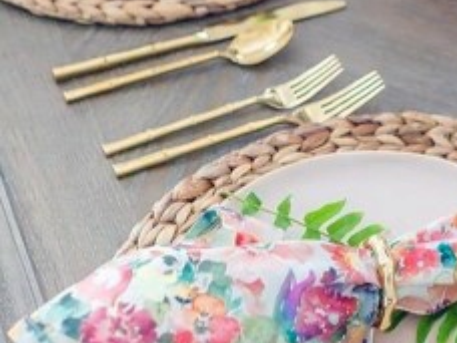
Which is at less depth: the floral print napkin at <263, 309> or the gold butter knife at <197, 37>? Looks like the floral print napkin.
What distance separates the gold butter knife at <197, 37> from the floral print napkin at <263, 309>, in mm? I get 314 millimeters.
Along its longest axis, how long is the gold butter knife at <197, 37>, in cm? Estimated 21.8 centimeters.
